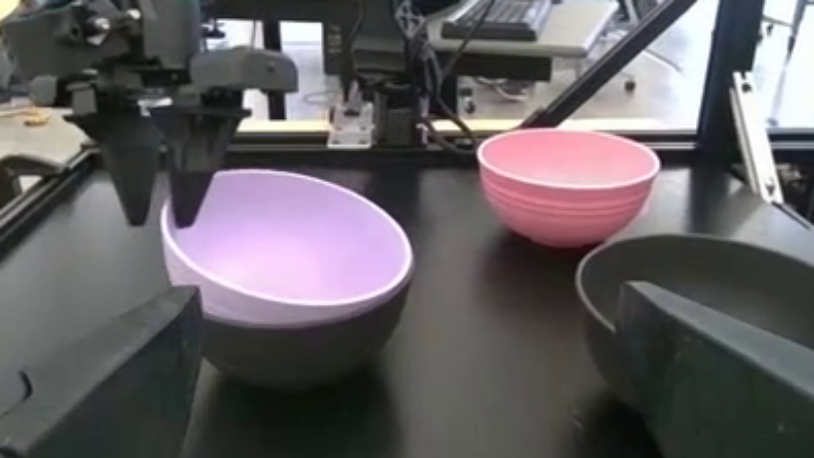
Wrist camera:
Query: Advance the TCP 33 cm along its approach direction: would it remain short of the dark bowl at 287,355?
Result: No
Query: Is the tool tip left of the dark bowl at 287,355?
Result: No
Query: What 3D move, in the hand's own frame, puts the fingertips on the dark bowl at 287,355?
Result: Left: 4.5 cm; down: 13.7 cm; forward: 20.0 cm
